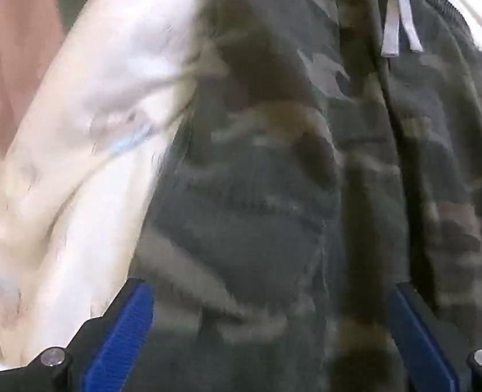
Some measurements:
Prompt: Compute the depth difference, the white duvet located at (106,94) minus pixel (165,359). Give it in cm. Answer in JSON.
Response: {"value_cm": 5.0}

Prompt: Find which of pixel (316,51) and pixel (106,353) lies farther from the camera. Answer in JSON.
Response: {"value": "pixel (316,51)"}

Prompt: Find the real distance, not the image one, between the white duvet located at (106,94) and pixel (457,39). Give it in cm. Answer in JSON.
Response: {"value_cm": 30.3}

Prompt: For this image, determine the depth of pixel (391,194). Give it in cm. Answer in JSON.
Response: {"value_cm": 21.7}

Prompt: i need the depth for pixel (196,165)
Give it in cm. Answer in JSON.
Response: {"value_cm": 23.0}

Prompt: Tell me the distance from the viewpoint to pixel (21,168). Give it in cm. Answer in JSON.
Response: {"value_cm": 22.8}

